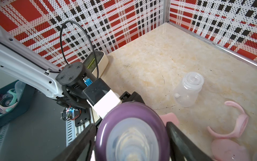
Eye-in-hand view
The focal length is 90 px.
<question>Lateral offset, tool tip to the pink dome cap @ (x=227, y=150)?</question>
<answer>Right by 26.5 cm</answer>
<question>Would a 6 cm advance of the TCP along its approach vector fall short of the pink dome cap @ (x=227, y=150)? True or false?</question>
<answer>True</answer>
